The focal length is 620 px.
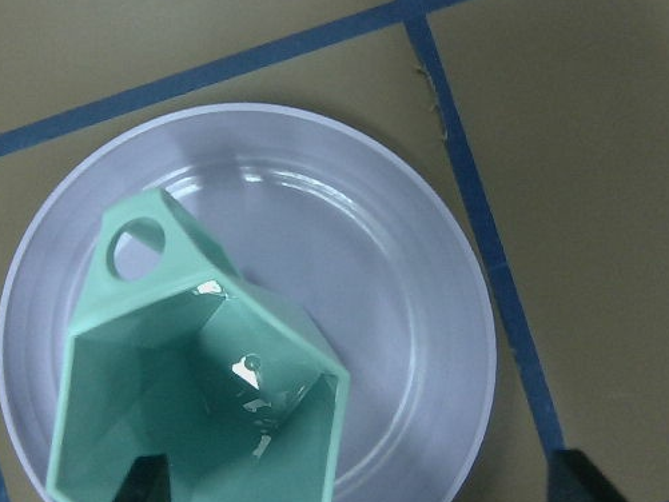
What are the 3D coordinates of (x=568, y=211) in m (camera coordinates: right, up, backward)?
(0.099, 0.017, -0.268)

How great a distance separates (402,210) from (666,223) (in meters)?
0.114

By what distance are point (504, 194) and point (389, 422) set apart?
4.27 inches

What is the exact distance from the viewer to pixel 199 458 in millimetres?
230

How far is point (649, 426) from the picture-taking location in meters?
0.268

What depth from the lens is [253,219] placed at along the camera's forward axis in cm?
26.3

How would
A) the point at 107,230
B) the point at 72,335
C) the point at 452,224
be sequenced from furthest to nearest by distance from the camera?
1. the point at 452,224
2. the point at 107,230
3. the point at 72,335

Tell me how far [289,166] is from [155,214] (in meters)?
0.087

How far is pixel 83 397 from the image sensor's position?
0.177 meters

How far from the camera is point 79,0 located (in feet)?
0.889

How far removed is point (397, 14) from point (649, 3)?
0.106 metres

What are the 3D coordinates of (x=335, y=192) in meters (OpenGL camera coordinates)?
(0.000, 0.024, -0.258)

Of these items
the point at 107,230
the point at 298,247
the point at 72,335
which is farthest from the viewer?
the point at 298,247

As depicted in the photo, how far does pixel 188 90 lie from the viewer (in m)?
0.270

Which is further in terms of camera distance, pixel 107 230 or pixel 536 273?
pixel 536 273

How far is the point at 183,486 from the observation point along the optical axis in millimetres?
212

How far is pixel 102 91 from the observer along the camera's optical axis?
0.890ft

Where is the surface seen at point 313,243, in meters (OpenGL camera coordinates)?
(-0.009, 0.003, -0.263)

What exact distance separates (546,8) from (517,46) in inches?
0.79

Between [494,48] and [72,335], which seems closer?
[72,335]

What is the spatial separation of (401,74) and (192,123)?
9.2 centimetres

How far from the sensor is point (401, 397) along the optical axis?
10.32 inches

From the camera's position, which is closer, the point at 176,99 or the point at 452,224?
the point at 452,224
